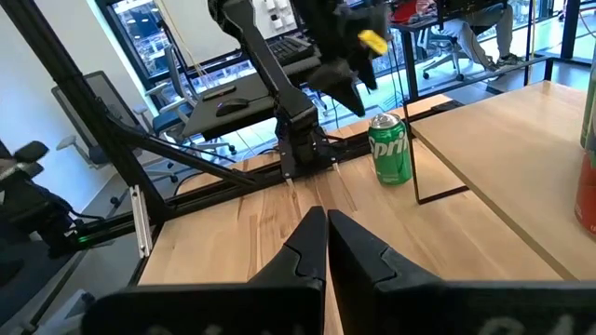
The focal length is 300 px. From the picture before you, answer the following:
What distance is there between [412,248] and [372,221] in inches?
3.37

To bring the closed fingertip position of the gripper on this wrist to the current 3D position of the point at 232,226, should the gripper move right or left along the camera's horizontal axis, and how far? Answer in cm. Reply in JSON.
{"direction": "left", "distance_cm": 15.3}

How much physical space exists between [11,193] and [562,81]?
10.826 ft

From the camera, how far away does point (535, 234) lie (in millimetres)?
224

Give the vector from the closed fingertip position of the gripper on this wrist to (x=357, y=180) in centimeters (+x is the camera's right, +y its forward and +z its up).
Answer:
(9.7, 50.2, -0.7)

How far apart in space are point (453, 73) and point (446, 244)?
10.193ft

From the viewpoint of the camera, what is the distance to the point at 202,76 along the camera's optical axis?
121.06 inches

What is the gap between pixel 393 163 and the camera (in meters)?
0.524

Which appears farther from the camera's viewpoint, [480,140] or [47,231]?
[47,231]

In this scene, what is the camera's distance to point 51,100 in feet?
8.810

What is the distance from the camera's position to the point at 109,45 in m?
2.922

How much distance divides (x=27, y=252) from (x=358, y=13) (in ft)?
5.896

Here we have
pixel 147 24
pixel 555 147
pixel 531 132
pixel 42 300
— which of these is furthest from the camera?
pixel 147 24

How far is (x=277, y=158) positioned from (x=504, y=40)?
266.7 centimetres

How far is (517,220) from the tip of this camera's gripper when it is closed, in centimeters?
20.7

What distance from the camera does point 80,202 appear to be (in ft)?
9.407

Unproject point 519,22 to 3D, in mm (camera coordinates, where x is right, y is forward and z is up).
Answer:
(2025, 2811, 1363)

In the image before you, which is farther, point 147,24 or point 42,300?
point 147,24

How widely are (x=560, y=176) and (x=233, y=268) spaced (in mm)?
447

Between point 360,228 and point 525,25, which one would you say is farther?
point 525,25

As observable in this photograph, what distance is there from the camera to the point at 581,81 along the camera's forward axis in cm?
229.5

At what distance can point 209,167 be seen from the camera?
656mm

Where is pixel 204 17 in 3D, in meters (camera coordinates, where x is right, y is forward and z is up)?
(-0.945, 2.844, 1.427)

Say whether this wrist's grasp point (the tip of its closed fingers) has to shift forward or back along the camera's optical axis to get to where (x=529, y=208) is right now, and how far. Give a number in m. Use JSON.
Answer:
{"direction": "forward", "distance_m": 0.134}

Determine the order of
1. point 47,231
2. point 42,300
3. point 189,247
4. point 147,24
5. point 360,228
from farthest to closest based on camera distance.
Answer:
point 147,24 > point 42,300 > point 47,231 > point 189,247 > point 360,228

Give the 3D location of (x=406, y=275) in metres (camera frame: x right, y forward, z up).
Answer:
(0.021, 0.060, -0.022)

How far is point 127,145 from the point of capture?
0.604 meters
